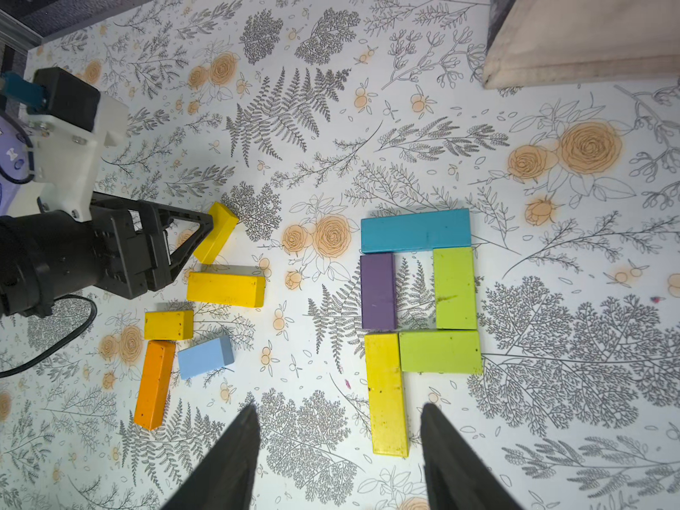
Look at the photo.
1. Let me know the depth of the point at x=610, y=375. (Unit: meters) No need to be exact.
0.20
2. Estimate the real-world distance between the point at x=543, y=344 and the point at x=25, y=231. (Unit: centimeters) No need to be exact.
36
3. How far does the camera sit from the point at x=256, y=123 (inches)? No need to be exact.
13
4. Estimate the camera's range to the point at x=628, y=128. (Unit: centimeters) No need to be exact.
22
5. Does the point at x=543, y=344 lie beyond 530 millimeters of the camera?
No
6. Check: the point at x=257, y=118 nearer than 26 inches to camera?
Yes
